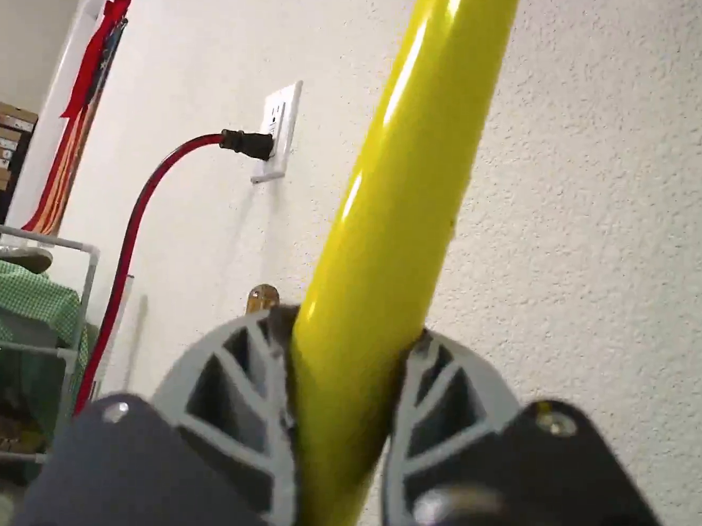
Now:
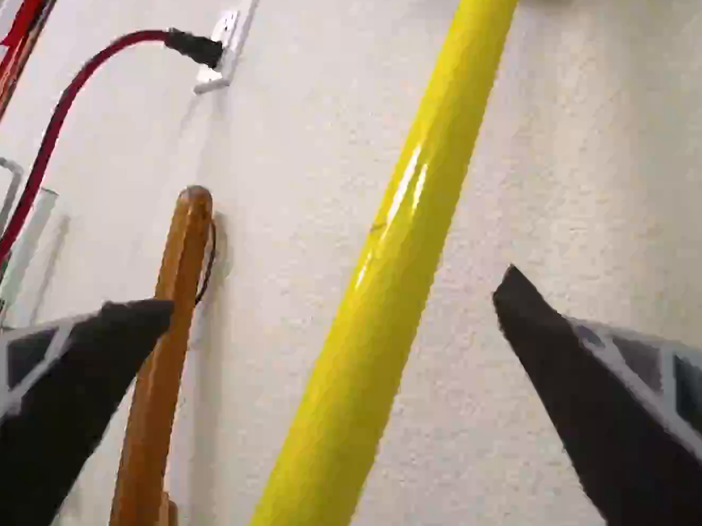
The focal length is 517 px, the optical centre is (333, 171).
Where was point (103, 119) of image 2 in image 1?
[168, 199]
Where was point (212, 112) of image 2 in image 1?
[270, 201]
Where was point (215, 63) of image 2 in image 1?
[268, 155]
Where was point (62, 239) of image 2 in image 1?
[142, 318]
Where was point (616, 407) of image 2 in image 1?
on the gripper
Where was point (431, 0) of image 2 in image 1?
hidden
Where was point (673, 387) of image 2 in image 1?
on the gripper
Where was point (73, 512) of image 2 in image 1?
out of view
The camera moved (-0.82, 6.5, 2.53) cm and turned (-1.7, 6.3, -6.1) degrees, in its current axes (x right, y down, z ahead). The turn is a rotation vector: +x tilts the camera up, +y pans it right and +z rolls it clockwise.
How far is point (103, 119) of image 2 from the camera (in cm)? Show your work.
Match in image 1: (168, 199)
Lens distortion: small
Corrected for the turn = (168, 199) rotated by (1.7, -6.3, 6.1) degrees = (102, 163)
Disparity in y = 163 - 119 = 44 px
Pixels from centre = 163 - 171 = -8 px
Depth = (focal length * move down - pixels from centre * move ahead) / disparity = (517 * 6.5 - (-8) * 2.53) / 44 = (3360.5 - (-20.24)) / 44 = 3380.74 / 44 = 76.8 cm
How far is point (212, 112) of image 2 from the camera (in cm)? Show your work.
Match in image 1: (270, 201)
Lens distortion: small
Corrected for the turn = (270, 201) rotated by (1.7, -6.3, 6.1) degrees = (209, 176)
Disparity in y = 176 - 112 = 64 px
Pixels from centre = 176 - 171 = 5 px
Depth = (focal length * move down - pixels from centre * move ahead) / disparity = (517 * 6.5 - 5 * 2.53) / 64 = (3360.5 - 12.65) / 64 = 3347.85 / 64 = 52.3 cm
